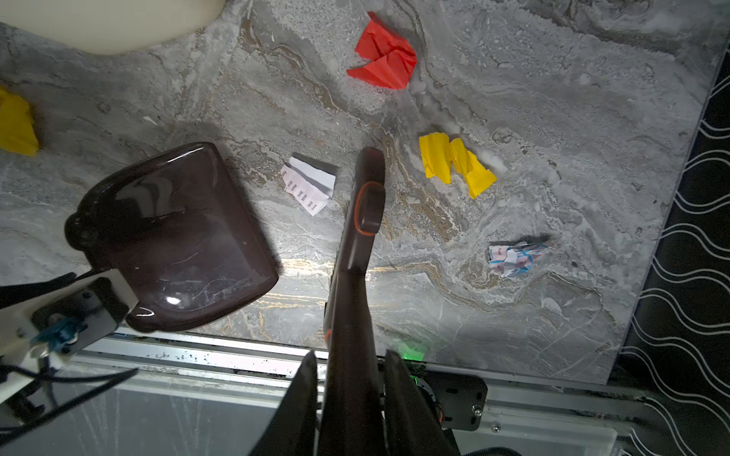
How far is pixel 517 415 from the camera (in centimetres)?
33.8

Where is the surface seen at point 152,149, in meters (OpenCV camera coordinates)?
(-0.224, -0.077, 0.288)

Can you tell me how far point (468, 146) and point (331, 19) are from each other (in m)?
0.188

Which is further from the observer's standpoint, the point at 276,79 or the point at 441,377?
the point at 441,377

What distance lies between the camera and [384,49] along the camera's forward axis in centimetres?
25.5

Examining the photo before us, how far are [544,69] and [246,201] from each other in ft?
1.128

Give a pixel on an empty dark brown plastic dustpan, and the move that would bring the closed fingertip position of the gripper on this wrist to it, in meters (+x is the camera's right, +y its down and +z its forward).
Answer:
(177, 236), offset (-0.183, -0.036, 0.176)

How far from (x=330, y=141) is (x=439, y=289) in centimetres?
20.8

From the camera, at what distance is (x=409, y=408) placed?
0.207ft

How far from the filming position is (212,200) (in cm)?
27.6

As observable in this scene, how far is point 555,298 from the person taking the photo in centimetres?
30.7

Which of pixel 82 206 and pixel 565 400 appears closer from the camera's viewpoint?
pixel 82 206

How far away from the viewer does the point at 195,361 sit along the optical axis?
33.9 cm

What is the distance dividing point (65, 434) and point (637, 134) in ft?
2.643

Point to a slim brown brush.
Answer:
(363, 205)

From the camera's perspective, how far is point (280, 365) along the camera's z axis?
1.103 feet

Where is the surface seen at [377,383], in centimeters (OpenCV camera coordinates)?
(0.8, 4.6, 7.7)

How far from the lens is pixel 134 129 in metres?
0.284

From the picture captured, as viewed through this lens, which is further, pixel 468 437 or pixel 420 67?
pixel 468 437
